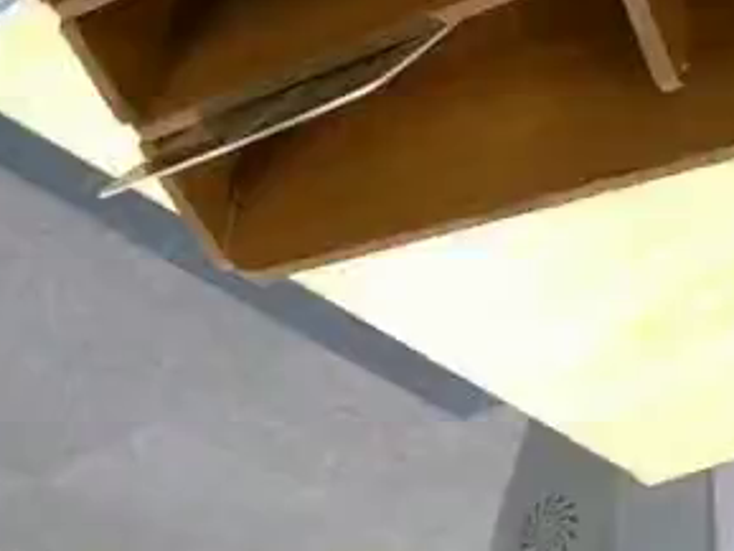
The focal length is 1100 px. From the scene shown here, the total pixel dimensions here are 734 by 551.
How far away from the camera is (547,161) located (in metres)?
0.20

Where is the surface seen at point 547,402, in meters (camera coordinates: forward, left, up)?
(0.536, -0.090, -0.063)

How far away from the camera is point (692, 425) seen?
0.55m

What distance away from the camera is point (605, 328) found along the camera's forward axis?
46.8 centimetres

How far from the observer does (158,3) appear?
227 mm

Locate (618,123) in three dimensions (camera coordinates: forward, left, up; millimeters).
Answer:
(189, -44, 26)

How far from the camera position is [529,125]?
201 mm

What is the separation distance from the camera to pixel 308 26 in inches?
8.09

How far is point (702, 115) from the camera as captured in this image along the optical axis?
180mm

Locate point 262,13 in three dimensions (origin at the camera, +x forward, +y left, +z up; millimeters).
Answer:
(215, 19, 49)

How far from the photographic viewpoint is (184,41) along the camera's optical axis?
0.738 ft

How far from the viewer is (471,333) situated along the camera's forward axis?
485 millimetres
